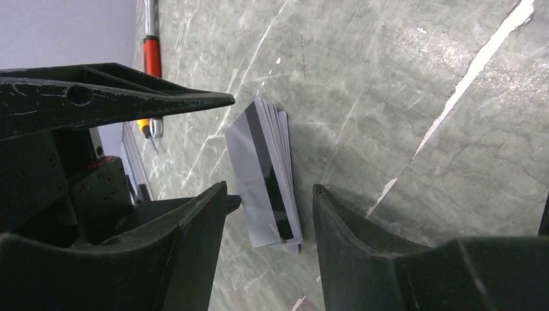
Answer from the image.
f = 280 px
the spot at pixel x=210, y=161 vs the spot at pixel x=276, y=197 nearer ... spot at pixel x=276, y=197
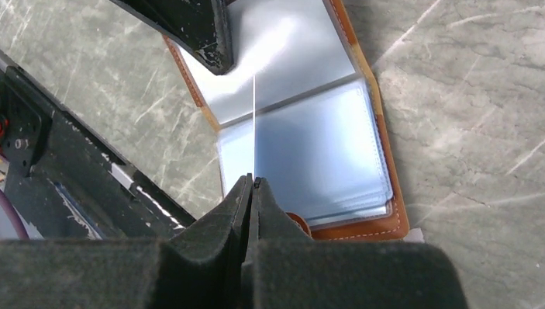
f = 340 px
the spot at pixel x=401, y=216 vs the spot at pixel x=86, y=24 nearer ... spot at pixel x=401, y=216
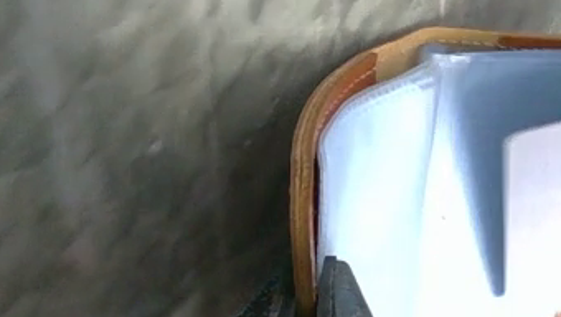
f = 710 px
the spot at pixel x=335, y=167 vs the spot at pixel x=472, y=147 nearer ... spot at pixel x=335, y=167
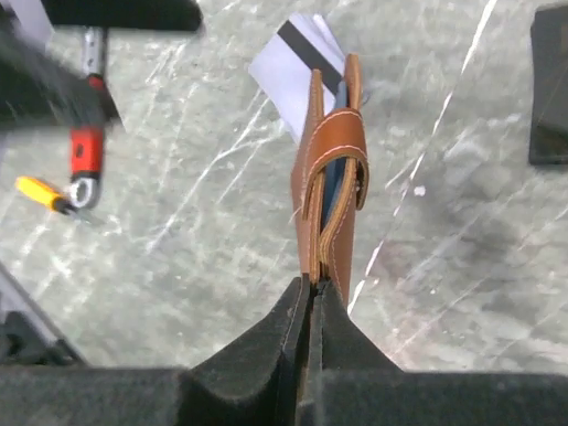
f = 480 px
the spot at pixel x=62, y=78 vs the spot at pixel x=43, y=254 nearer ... spot at pixel x=62, y=78
